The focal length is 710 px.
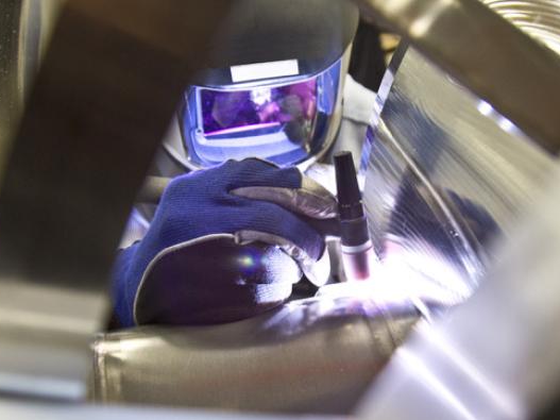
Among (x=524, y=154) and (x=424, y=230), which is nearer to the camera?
(x=524, y=154)

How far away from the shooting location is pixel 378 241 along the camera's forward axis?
0.55 meters

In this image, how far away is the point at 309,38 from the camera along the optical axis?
658 millimetres

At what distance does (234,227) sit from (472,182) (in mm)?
165

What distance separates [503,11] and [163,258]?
0.86ft

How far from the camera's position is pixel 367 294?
0.49 meters

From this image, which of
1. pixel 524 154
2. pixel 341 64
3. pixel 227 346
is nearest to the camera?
pixel 524 154

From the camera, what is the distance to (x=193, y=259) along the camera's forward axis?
471 mm

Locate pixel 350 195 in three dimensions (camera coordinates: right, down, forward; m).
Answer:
(0.06, -0.01, 0.56)

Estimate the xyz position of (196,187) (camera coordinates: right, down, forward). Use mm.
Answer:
(-64, -17, 542)

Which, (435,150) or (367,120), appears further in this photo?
(367,120)

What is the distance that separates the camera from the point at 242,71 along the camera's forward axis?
68 cm

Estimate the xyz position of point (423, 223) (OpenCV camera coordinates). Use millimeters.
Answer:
(97, 9, 474)

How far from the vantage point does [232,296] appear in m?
0.48

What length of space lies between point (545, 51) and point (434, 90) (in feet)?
0.84

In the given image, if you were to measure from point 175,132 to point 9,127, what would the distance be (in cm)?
35

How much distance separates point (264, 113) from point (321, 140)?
83mm

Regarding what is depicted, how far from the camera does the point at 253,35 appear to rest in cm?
62

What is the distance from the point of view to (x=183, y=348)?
429 millimetres

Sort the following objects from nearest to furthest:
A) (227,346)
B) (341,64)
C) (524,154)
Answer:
(524,154)
(227,346)
(341,64)

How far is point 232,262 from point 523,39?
310mm

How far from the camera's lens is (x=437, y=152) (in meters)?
0.45

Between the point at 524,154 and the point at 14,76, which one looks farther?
the point at 14,76
